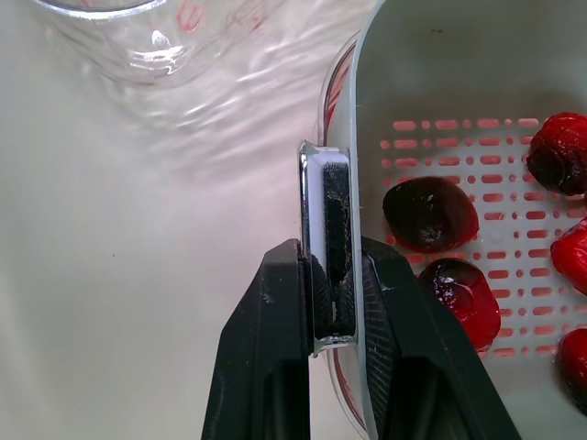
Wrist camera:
How wide is the dark red cherries, for grasping purposes, in cm? It's about 3.2 centimetres across.
